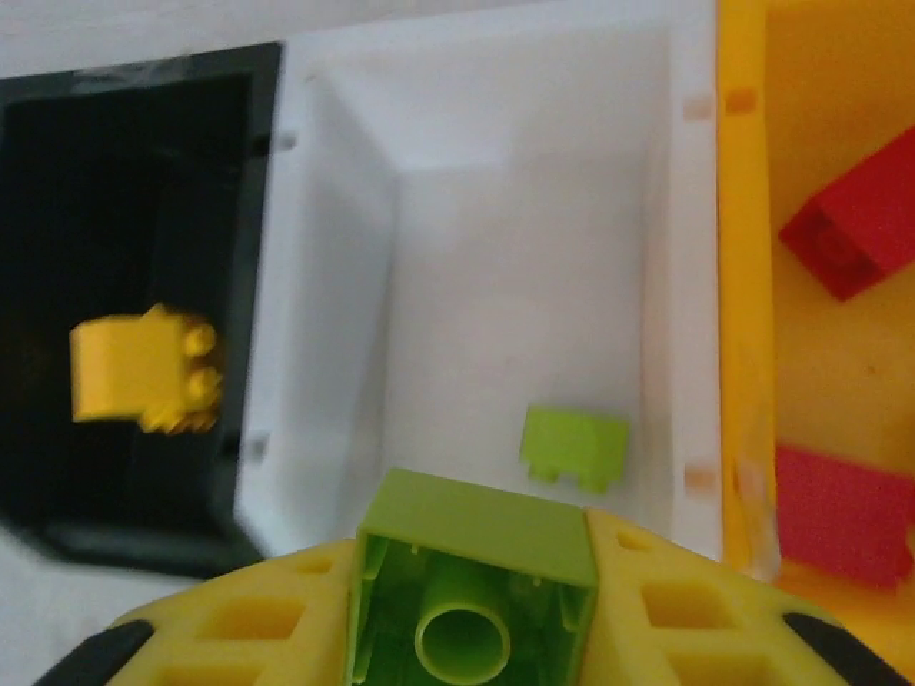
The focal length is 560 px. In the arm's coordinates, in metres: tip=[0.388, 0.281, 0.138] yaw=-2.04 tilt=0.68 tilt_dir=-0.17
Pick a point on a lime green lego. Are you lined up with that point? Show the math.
Lime green lego: at (479, 549)
Spot straight below the gripper: (459, 556)
Offset right in the picture ≈ 0.007 m
Offset up in the picture ≈ 0.005 m
Picture right, in the arm's axes = (cos(yaw), sin(yaw)) = (cos(-2.04), sin(-2.04)) = (-0.452, -0.892)
Picture up, in the arm's axes = (-sin(yaw), cos(yaw)) = (0.892, -0.452)
Move = offset right × picture right + offset up × picture up = 0.007 × (-0.452, -0.892) + 0.005 × (0.892, -0.452) = (0.001, -0.009) m
Goal = tip + move = (0.388, 0.281) + (0.001, -0.009) = (0.389, 0.272) m
Length of the move = √(0.001² + (-0.009)²) = 0.009 m
Lined up (within 0.02 m)? 0.009 < 0.02, so yes
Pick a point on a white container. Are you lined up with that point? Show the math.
White container: at (486, 215)
Spot straight below the gripper: (459, 556)
Offset right in the picture ≈ -0.015 m (as if seen from straight overhead; perspective puts the point's pixel right of the landing spot)
Offset up in the picture ≈ 0.110 m
Picture right, in the arm's axes = (cos(yaw), sin(yaw)) = (cos(-2.04), sin(-2.04)) = (-0.452, -0.892)
Picture up, in the arm's axes = (-sin(yaw), cos(yaw)) = (0.892, -0.452)
Move = offset right × picture right + offset up × picture up = -0.015 × (-0.452, -0.892) + 0.110 × (0.892, -0.452) = (0.105, -0.036) m
Goal = tip + move = (0.388, 0.281) + (0.105, -0.036) = (0.493, 0.245) m
Length of the move = √(0.105² + (-0.036)²) = 0.111 m
Lined up (within 0.02 m)? 0.111 ≥ 0.02, so no
